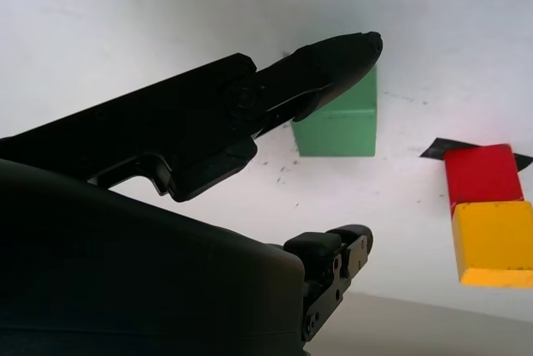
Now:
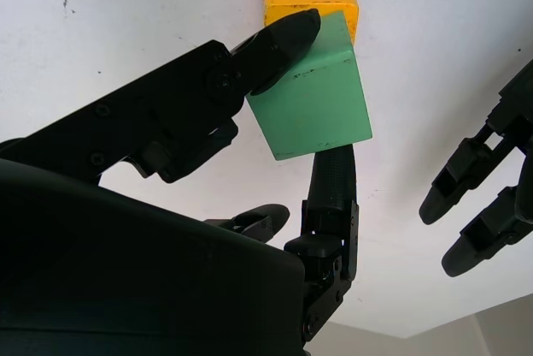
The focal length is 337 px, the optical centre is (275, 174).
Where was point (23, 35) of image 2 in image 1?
[246, 195]
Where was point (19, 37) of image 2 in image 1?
[244, 196]
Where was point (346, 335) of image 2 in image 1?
[504, 333]
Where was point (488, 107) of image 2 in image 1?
out of view
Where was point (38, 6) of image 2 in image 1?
[259, 183]
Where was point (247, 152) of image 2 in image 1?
[413, 236]
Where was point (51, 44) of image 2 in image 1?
[264, 197]
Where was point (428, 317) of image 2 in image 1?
out of view
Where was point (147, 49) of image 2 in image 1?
[335, 195]
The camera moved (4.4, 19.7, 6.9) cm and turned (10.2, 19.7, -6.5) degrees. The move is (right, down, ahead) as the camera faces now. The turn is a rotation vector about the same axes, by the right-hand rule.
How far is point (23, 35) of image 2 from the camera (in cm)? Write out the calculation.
In image 1: (246, 195)
Lens distortion: small
With the camera's turn undone = (246, 195) rotated by (-10.2, -19.7, 6.5) degrees = (111, 251)
Disparity in y = 251 - 35 = 216 px
Pixels from centre = 251 - 174 = 77 px
Depth = (focal length * move down - pixels from centre * move ahead) / disparity = (337 * 19.7 - 77 * 6.9) / 216 = (6638.9 - 531.3) / 216 = 6107.6 / 216 = 28.3 cm
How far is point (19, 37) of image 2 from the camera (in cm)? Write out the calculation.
In image 1: (244, 196)
Lens distortion: small
With the camera's turn undone = (244, 196) rotated by (-10.2, -19.7, 6.5) degrees = (109, 252)
Disparity in y = 252 - 37 = 215 px
Pixels from centre = 252 - 174 = 78 px
Depth = (focal length * move down - pixels from centre * move ahead) / disparity = (337 * 19.7 - 78 * 6.9) / 215 = (6638.9 - 538.2) / 215 = 6100.7 / 215 = 28.4 cm
